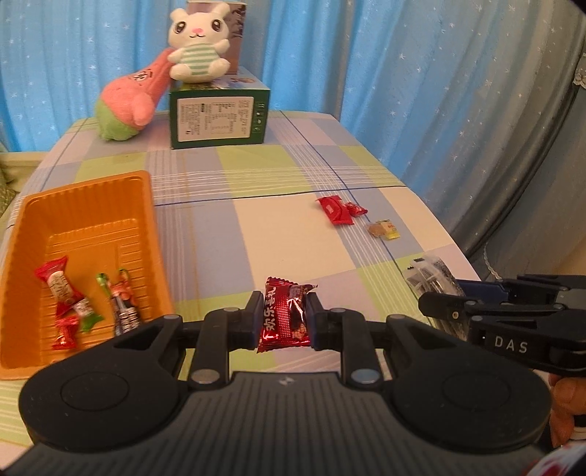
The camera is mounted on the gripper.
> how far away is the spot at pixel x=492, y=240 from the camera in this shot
1105 millimeters
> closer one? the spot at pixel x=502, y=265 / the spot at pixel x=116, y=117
the spot at pixel x=116, y=117
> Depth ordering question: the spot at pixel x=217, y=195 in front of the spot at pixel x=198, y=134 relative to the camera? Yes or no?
yes
